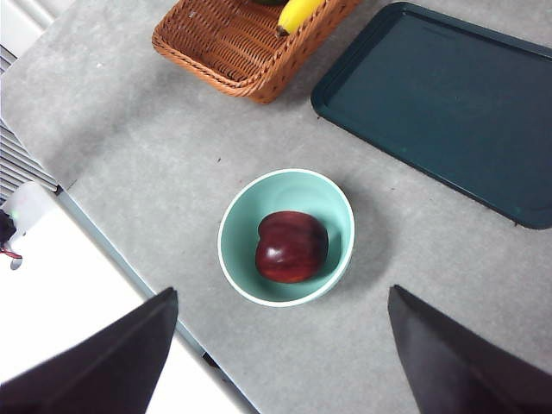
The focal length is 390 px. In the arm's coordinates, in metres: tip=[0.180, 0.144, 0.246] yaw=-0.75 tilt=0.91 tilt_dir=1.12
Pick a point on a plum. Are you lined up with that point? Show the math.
Plum: pixel (291, 247)
Spot straight below the gripper: (381, 368)
Error right in the image ≈ -0.056 m
Error up in the image ≈ 0.089 m
Image right, in the arm's axes = (cos(yaw), sin(yaw)) = (cos(-0.75), sin(-0.75)) = (0.732, -0.682)
Image up, in the arm's axes = (-sin(yaw), cos(yaw)) = (0.682, 0.732)
Move = error right · image right + error up · image up = -0.056 · (0.732, -0.682) + 0.089 · (0.682, 0.732) = (0.020, 0.103) m
Goal = tip + move = (0.180, 0.144) + (0.020, 0.103) = (0.200, 0.247) m
Distance to move = √(0.020² + 0.103²) = 0.105 m
Lined up (within 0.02 m)? 0.105 ≥ 0.02, so no
